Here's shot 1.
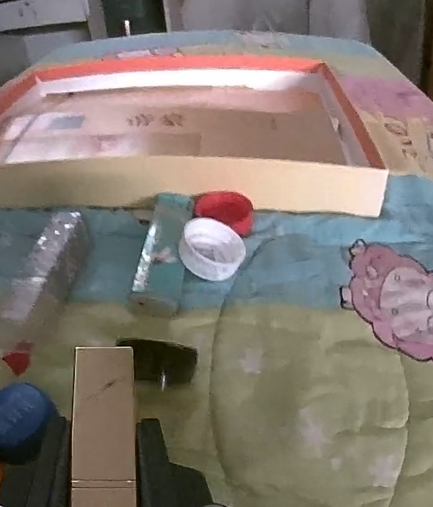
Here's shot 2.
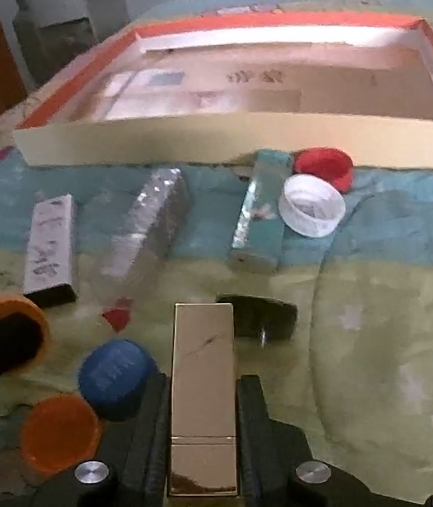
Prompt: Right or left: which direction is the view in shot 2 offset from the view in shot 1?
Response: Left.

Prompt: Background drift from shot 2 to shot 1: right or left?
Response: Left.

